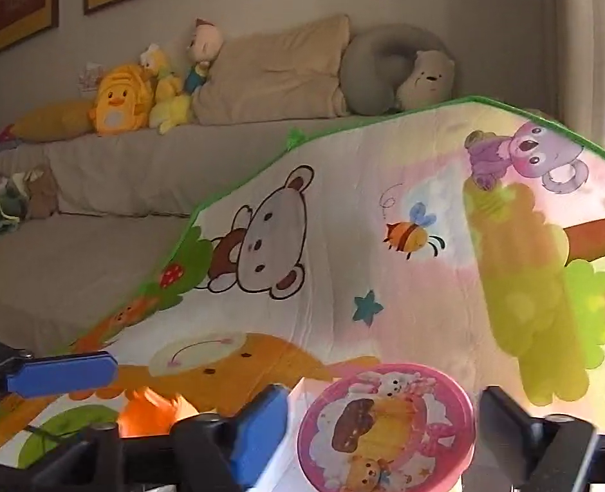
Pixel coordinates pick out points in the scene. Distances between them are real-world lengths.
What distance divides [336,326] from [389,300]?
3.38 inches

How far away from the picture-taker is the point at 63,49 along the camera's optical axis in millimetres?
1816

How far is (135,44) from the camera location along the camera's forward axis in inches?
65.08

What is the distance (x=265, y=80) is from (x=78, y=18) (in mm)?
1084

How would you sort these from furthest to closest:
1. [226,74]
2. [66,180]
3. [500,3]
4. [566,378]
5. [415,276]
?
[66,180]
[226,74]
[500,3]
[415,276]
[566,378]

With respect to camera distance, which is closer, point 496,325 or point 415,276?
point 496,325

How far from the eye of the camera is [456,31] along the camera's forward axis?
47.84 inches

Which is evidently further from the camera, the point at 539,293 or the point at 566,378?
the point at 539,293

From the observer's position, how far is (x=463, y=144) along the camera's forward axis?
0.61 m

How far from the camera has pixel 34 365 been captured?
200mm

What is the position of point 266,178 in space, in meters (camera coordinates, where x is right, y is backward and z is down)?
(-0.065, -0.850, -0.121)

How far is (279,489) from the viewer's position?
1.223 feet

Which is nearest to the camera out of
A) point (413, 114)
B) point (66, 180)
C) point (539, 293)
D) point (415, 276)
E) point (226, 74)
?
point (539, 293)

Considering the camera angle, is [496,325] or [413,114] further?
[413,114]

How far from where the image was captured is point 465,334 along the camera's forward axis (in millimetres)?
496

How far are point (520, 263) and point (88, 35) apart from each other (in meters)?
1.93

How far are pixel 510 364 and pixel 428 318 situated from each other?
4.49 inches

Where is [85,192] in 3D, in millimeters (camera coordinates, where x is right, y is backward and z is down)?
(-808, -1645, -203)

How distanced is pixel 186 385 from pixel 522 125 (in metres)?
0.54

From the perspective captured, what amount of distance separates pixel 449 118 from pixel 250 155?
75.4 cm

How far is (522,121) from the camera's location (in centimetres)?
58.2

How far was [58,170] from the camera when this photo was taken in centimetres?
168.6

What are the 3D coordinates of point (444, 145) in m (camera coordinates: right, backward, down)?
(0.191, -0.627, -0.140)
